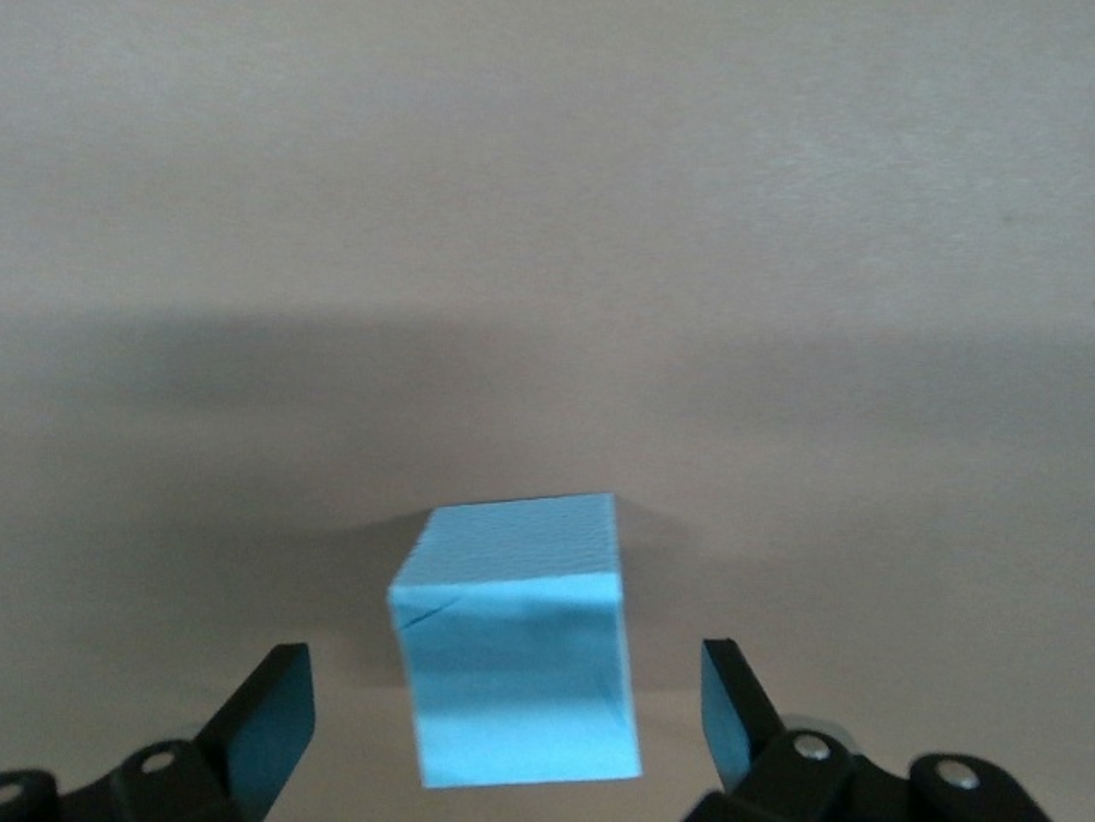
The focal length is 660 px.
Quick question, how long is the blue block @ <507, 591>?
7.9 centimetres

